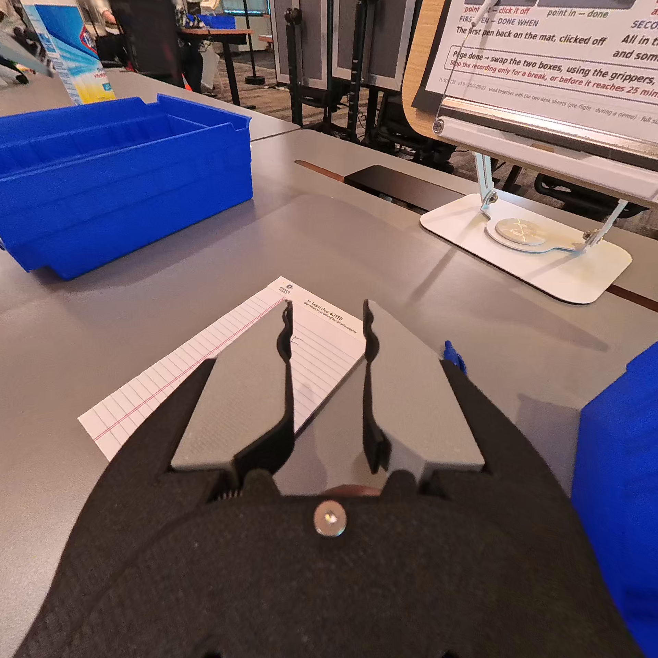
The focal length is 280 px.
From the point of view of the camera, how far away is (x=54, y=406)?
20.2 cm

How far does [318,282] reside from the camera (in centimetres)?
30.3

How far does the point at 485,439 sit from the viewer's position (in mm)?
68

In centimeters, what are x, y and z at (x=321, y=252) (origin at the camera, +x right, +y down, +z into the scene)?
(-0.9, -9.4, 34.0)

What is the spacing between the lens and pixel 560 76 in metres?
0.217

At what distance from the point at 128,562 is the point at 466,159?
3.505 meters

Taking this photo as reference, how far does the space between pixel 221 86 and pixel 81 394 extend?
5991 millimetres

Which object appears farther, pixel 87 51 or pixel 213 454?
pixel 87 51

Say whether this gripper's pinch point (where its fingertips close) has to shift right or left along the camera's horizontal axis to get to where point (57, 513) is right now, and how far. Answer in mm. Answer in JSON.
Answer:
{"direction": "left", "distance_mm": 157}

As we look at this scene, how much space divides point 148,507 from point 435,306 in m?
0.277

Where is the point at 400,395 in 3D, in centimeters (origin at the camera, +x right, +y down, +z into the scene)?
(2.1, 1.9, 8.0)

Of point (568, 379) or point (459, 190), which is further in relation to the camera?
point (459, 190)

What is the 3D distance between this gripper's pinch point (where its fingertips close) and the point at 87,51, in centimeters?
83.6

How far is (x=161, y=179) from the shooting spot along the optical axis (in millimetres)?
310

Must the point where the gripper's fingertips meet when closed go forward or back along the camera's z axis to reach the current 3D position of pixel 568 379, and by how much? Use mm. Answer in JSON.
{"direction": "forward", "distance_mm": 77}

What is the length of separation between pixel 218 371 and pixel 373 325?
6.0 cm

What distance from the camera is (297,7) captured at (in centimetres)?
77.7

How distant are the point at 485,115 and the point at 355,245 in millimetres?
174

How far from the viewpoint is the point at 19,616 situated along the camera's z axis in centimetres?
13.3

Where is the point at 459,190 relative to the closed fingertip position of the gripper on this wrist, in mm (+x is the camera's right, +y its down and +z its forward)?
(224, -224, 321)

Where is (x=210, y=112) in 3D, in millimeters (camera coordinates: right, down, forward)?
(-169, -308, 394)

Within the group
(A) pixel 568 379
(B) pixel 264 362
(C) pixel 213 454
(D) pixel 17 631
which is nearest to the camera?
(C) pixel 213 454

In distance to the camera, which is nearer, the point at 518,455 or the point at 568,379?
the point at 518,455

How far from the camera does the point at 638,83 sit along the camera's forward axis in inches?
7.52

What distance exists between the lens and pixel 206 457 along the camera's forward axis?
0.064 metres

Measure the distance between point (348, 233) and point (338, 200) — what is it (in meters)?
0.101

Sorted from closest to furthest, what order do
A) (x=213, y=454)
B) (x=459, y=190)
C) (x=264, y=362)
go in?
(x=213, y=454)
(x=264, y=362)
(x=459, y=190)
